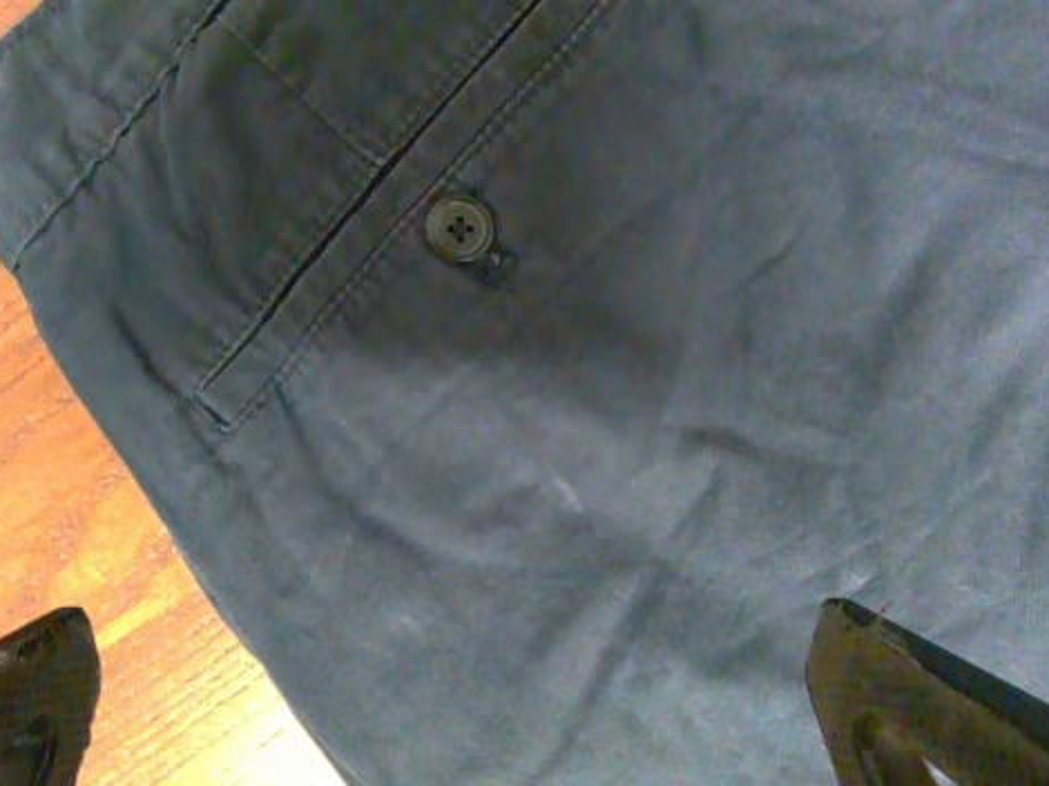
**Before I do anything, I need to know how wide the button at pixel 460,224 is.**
Somewhere near 1.5 centimetres.

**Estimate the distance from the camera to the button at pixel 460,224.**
The camera is 16.4 centimetres from the button at pixel 460,224.

